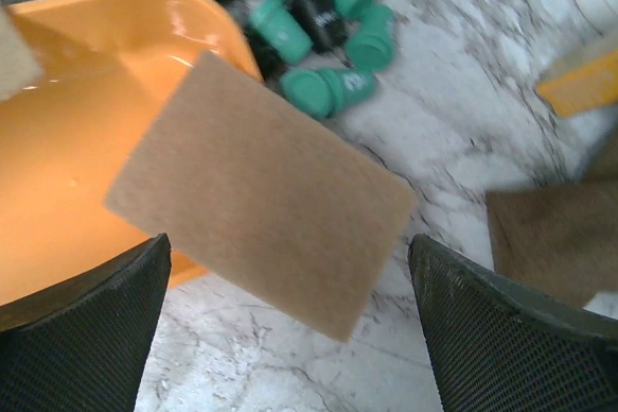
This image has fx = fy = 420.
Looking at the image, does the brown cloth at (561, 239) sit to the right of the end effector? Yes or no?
yes
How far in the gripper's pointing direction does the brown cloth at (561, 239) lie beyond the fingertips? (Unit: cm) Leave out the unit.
8.5
